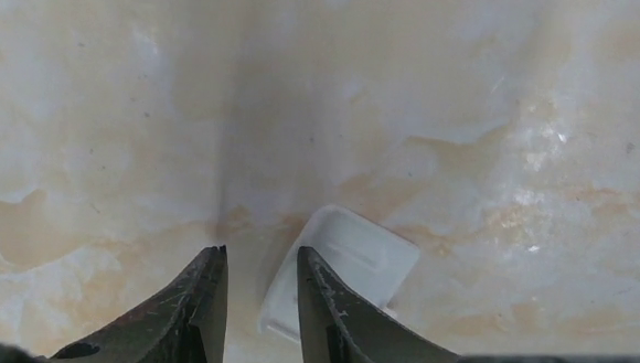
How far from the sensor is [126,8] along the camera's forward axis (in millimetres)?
135

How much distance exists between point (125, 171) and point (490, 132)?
11.1 cm

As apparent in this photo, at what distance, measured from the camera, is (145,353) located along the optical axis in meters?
0.067

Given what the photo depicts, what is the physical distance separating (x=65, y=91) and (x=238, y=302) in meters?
0.089

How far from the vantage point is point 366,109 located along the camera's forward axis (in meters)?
0.139

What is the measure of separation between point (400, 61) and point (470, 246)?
0.193 feet

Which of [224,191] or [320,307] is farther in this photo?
[224,191]

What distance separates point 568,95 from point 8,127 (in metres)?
0.170

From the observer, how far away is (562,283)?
0.486 feet

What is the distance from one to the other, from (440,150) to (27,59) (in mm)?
130

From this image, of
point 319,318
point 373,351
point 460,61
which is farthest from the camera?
point 460,61

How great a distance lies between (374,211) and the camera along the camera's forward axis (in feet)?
0.481

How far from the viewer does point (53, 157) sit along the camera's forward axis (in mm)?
150

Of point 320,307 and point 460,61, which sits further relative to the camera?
point 460,61

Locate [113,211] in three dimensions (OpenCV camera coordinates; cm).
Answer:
(-6.9, 1.0, 15.3)

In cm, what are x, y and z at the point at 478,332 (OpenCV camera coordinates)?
(4.9, 4.8, 15.5)

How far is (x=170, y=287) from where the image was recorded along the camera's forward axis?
10.2 centimetres

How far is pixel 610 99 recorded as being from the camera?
0.133m

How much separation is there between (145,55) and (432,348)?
0.372 feet

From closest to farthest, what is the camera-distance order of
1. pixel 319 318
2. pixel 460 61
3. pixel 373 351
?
1. pixel 373 351
2. pixel 319 318
3. pixel 460 61

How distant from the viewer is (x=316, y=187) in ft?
0.478

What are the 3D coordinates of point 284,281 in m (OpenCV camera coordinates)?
(-0.012, 0.033, 0.155)

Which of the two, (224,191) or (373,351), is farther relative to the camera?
(224,191)
